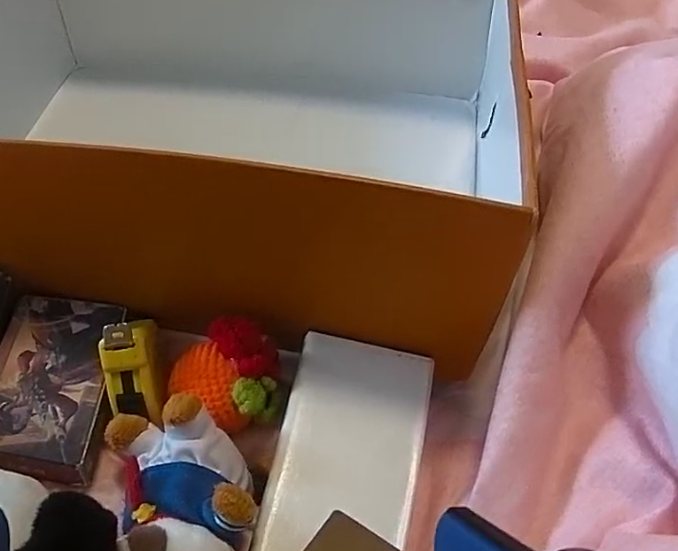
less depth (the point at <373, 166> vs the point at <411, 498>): The point at <411, 498>.
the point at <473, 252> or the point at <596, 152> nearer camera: The point at <473, 252>.
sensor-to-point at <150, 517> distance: 22 cm.
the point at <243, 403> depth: 26 cm.
